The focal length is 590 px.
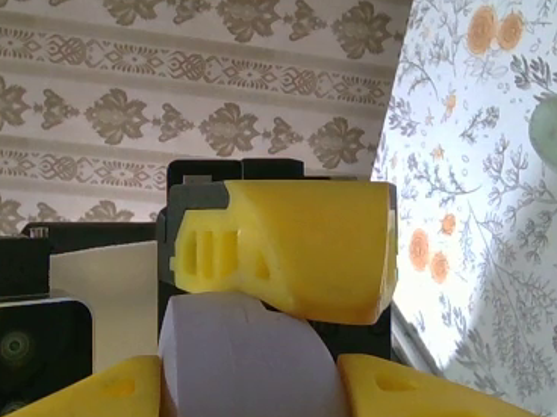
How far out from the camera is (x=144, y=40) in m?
0.648

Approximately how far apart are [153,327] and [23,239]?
0.156ft

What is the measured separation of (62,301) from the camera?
6.34 inches

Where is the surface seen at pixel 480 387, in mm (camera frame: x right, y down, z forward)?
(148, 131, 454)

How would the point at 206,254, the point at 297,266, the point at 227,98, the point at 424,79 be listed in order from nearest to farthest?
the point at 297,266 < the point at 206,254 < the point at 424,79 < the point at 227,98

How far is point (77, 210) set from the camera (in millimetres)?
716

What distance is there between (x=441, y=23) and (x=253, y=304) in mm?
509

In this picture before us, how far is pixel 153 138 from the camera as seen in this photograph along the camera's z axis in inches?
27.46

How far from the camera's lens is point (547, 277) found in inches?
15.42

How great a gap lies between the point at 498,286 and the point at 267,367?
0.394 meters

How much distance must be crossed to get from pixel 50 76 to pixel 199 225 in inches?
22.92

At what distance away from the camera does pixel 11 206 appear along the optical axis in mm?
698

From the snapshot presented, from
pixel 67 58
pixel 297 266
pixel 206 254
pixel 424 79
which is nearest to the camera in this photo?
pixel 297 266

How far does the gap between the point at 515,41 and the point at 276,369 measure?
421 mm

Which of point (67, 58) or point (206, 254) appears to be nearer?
point (206, 254)

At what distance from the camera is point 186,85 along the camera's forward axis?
0.679 metres

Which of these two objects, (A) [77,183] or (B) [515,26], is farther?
(A) [77,183]

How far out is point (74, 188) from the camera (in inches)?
27.71

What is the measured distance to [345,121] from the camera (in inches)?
28.89

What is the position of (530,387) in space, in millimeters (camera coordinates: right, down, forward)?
(163, 116, 401)

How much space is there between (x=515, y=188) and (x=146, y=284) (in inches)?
12.67

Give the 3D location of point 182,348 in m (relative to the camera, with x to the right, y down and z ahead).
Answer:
(-0.013, 0.019, 0.084)

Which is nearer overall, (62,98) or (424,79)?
(424,79)
